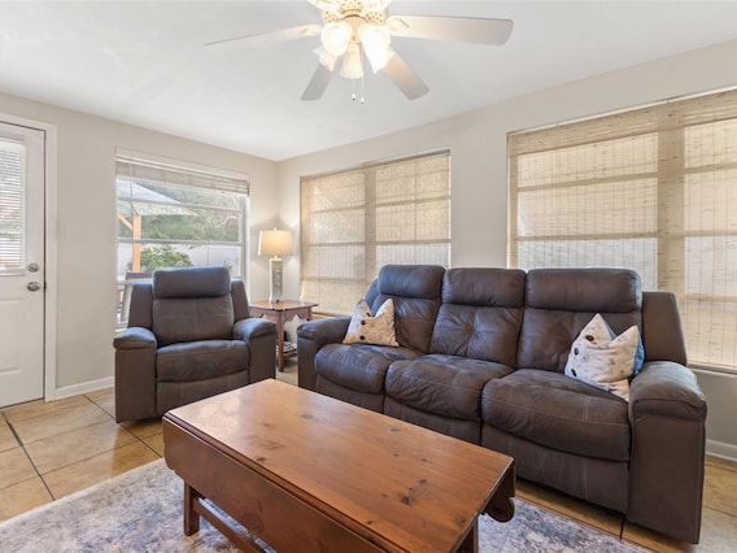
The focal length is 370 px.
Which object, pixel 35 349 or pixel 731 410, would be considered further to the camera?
pixel 35 349

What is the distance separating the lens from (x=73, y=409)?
9.03 feet

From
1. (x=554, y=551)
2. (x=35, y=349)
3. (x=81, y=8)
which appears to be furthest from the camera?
(x=35, y=349)

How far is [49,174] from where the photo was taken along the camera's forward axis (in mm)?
2899

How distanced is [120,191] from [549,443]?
388 centimetres

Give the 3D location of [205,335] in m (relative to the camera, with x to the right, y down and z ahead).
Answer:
(-1.37, 0.49, 3.05)

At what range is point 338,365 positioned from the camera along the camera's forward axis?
98.9 inches

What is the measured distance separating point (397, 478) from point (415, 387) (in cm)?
102

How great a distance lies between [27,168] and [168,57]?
5.32ft

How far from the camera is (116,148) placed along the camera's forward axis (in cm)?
326

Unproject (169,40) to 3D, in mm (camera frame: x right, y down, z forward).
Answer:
(-1141, -1346, 2077)

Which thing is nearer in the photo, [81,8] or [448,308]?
[81,8]

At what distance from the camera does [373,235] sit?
3.89 metres

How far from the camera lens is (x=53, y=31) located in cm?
199

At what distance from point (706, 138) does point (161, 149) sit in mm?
4306

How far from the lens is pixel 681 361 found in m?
2.03

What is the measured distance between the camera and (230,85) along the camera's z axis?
2610 mm

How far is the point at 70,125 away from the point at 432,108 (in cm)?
301

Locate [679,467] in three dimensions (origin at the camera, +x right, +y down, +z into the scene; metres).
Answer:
(1.21, 0.75, 1.47)

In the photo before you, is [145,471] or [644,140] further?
[644,140]

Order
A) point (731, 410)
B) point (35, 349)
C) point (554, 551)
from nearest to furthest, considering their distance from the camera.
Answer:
point (554, 551)
point (731, 410)
point (35, 349)

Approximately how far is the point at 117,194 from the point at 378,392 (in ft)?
9.80

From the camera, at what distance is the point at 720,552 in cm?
148
